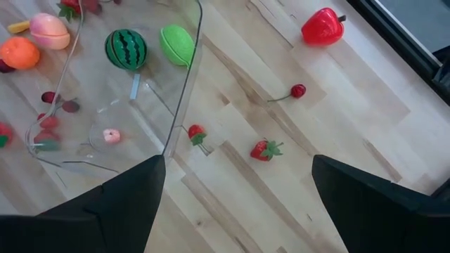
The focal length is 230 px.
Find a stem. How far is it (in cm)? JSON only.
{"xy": [274, 100], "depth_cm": 38.2}
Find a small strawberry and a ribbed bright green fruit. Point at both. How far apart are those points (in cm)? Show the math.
Small strawberry: at (299, 88), depth ≈ 36.6 cm
Ribbed bright green fruit: at (176, 39), depth ≈ 35.1 cm
Gap in the image plane ≈ 20.8 cm
Depth gap = 36.6 − 35.1 = 1.5 cm
Total distance = √(gap in the image plane² + depth gap²) = √(20.8² + 1.5²) = 20.9 cm
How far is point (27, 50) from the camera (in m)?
0.370
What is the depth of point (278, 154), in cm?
35.4
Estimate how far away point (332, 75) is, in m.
0.385
